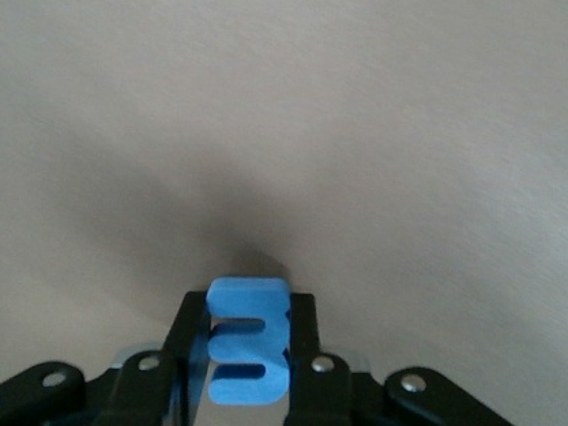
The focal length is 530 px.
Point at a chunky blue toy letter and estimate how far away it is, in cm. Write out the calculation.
Position in the image: (247, 340)
Edge pixels: (248, 278), (248, 404)
Apparent size = 404 - 278 = 126 px
True size ≈ 3.5 cm
Depth = focal length * true size / apparent size = 530 * 3.5 / 126 = 14.7 cm
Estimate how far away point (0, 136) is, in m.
0.159
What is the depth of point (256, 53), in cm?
15.7
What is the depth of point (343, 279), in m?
0.166
